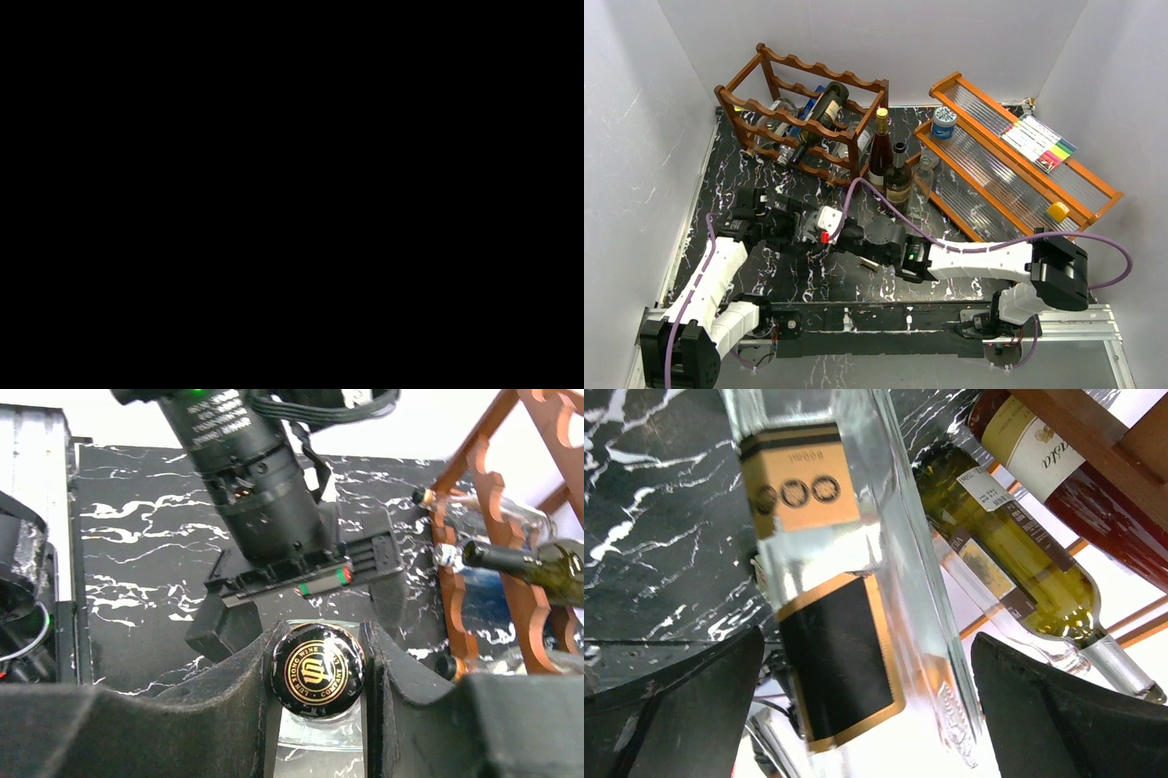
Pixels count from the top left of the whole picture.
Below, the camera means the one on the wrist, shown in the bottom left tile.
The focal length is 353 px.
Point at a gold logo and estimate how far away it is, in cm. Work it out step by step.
Location: (316, 668)
Endpoints: (316, 640), (316, 705)
Apparent span = 705 - 640 = 65 px
Real span ≈ 1.9 cm
Distance = focal length · real span / apparent span = 353 · 1.9 / 65 = 10.3 cm
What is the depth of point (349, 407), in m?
0.175
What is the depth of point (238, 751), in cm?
7.3
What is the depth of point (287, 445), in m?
0.194
